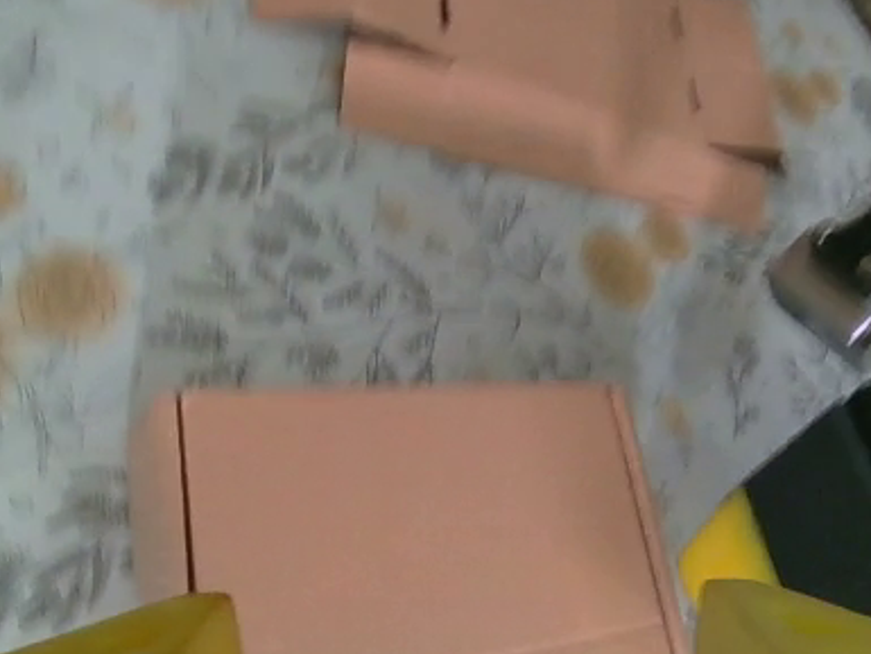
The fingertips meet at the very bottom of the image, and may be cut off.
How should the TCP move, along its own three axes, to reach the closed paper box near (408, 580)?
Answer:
Left by 1.3 centimeters, then down by 8.9 centimeters, then forward by 10.3 centimeters
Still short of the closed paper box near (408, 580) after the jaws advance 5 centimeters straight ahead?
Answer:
Yes
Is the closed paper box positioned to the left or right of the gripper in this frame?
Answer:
Left
